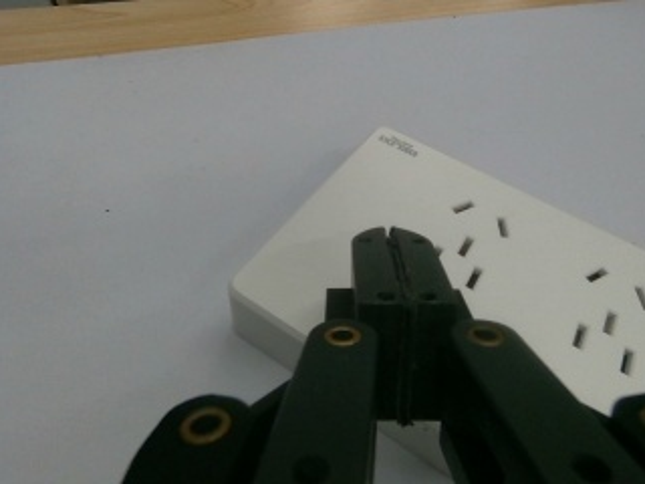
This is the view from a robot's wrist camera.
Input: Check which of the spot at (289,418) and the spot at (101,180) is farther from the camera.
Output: I'd go with the spot at (101,180).
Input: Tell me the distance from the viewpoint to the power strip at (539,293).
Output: About 4.7in.
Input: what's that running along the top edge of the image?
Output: It's a strip of light-coloured wood.
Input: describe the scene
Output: A closed black gripper reaches in from the bottom of the frame, over a white power strip with groups of dark socket slots. The strip lies on a plain pale surface, with a band of light wood along the top of the view.
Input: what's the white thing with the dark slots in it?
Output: That's a power strip.
